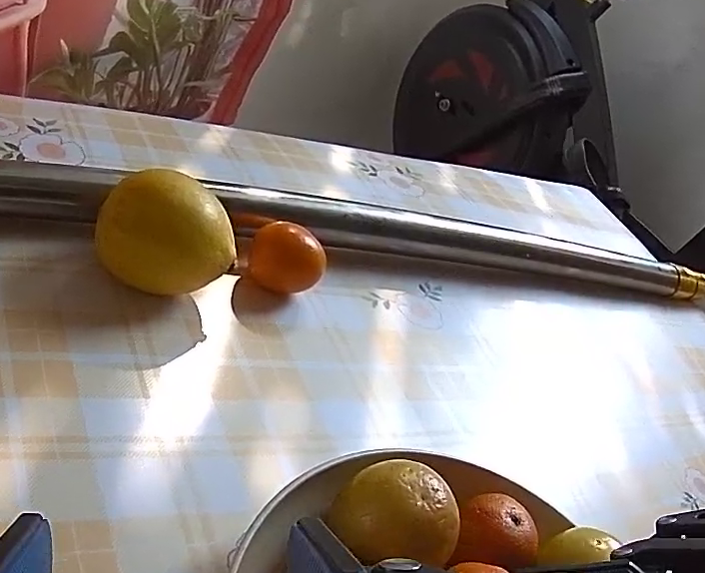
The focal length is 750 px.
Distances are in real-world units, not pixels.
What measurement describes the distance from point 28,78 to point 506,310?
57.4 centimetres

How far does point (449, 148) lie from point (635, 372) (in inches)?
40.64

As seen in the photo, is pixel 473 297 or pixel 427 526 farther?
pixel 473 297

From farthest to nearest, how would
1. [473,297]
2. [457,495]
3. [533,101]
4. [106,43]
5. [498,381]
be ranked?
1. [533,101]
2. [106,43]
3. [473,297]
4. [498,381]
5. [457,495]

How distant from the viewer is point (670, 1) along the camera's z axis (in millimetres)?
1390

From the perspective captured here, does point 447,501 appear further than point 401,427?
No

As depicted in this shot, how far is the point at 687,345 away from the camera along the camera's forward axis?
0.59m

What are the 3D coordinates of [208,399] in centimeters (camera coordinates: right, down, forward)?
(-5.9, 4.6, 30.0)

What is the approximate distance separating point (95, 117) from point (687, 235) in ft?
4.07

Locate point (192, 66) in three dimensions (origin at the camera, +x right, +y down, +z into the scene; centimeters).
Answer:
(-20.9, -30.6, 98.3)

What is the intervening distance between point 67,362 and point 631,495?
1.006ft

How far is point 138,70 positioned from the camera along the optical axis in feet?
2.96

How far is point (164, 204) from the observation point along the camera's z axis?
308 mm

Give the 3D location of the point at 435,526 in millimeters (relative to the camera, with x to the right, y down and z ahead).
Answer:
(30, 79, 242)

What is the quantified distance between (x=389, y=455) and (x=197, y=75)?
0.83 meters

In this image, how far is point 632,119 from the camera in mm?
1459

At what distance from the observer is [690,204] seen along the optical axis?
1374mm

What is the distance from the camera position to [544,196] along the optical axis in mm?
715

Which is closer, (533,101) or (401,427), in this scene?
(401,427)

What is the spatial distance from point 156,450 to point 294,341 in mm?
106

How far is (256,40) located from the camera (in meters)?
1.09

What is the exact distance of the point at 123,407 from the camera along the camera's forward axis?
274mm

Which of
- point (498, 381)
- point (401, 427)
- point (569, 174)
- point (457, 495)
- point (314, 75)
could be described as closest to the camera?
point (457, 495)
